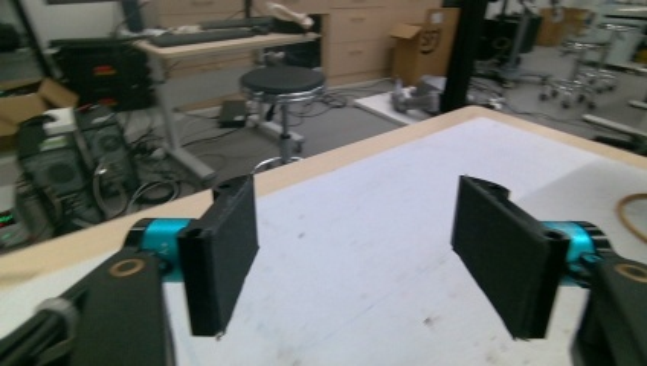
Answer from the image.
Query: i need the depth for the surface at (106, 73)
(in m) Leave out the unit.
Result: 2.35
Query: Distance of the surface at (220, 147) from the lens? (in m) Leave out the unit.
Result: 1.99
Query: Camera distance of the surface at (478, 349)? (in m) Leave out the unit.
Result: 0.26
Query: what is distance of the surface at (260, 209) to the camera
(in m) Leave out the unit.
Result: 0.41
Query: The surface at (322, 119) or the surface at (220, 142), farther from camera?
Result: surface at (322, 119)
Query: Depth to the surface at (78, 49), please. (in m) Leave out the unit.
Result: 2.22
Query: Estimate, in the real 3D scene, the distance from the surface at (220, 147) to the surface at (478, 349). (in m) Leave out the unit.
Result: 1.91
